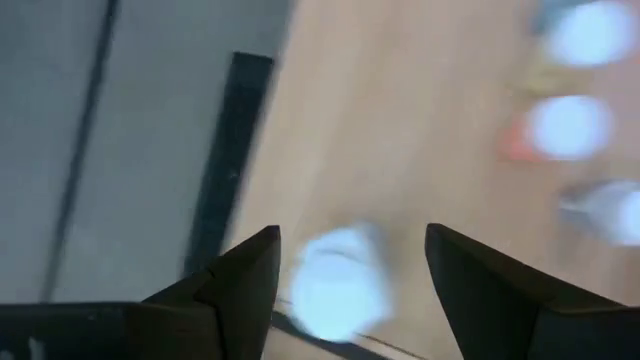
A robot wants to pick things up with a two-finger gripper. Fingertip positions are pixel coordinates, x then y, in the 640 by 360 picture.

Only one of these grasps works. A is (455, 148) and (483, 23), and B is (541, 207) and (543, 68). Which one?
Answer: B

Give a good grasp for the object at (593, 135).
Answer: [[518, 93], [552, 183]]

